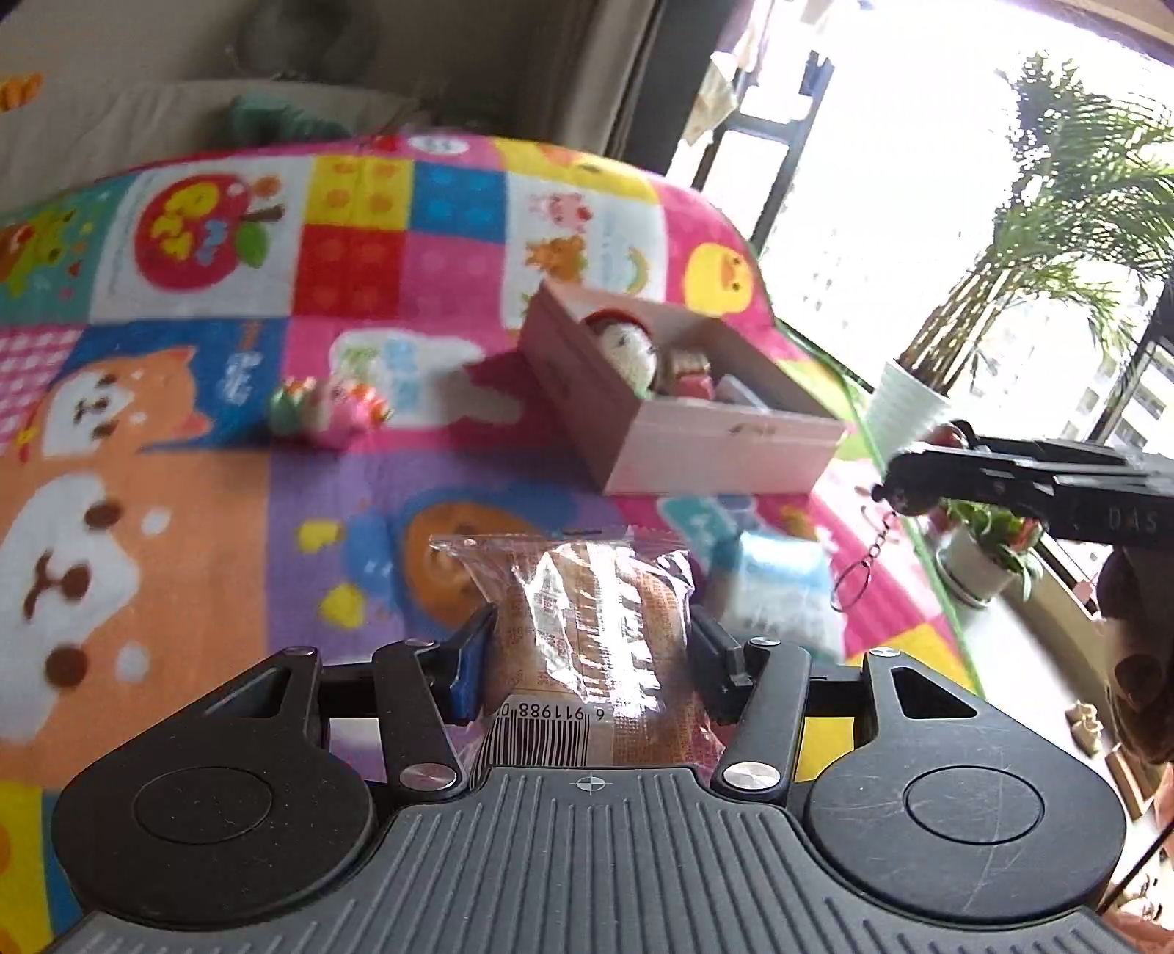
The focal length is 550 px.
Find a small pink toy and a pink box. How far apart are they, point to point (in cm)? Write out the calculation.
Small pink toy: pixel (332, 412), depth ≈ 27.3 cm
Pink box: pixel (662, 445), depth ≈ 33.5 cm
Difference across the image ≈ 18.4 cm
Depth difference = 33.5 - 27.3 = 6.2 cm
Straight-line distance = sqrt(difference across the image^2 + depth difference^2) = sqrt(18.4^2 + 6.2^2) = 19.4 cm
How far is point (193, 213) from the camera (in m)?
0.36
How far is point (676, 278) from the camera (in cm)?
62.5
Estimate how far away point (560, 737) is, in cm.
10.3
